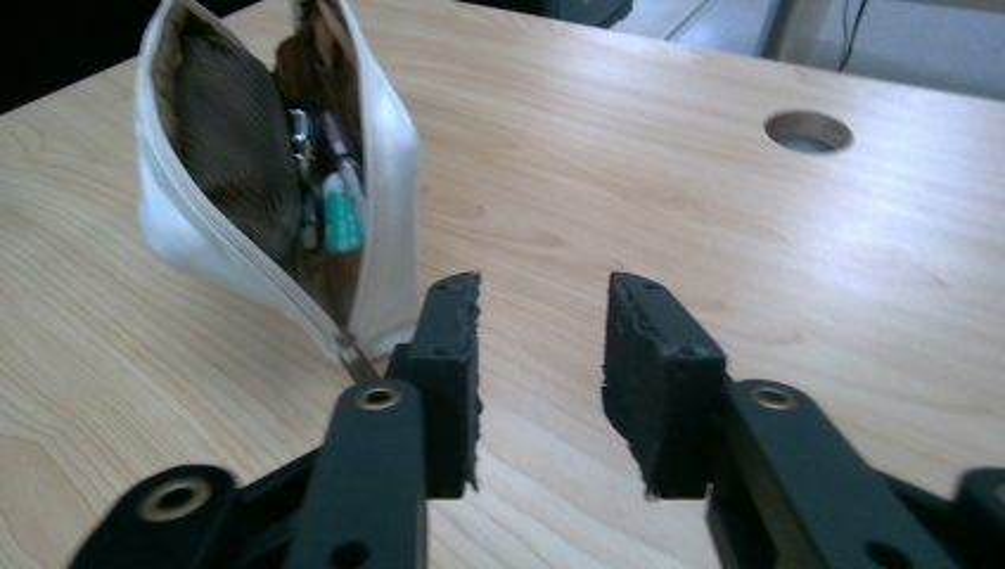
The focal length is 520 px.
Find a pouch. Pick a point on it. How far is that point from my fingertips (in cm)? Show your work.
Where the fingertips would meet: pixel (542, 314), depth ≈ 11.2 cm
Pouch: pixel (223, 224), depth ≈ 16.6 cm
Forward = object depth − fingertip depth = 16.6 − 11.2 = 5.4 cm
Right of the fingertips ≈ -9.8 cm
Down from the fingertips ≈ -2.6 cm
Total distance = √(forward² + right² + down²) = √(5.4² + (-9.8)² + (-2.6)²) = 11.5 cm
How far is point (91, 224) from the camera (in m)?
0.312
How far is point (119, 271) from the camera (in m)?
0.281
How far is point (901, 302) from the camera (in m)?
0.227
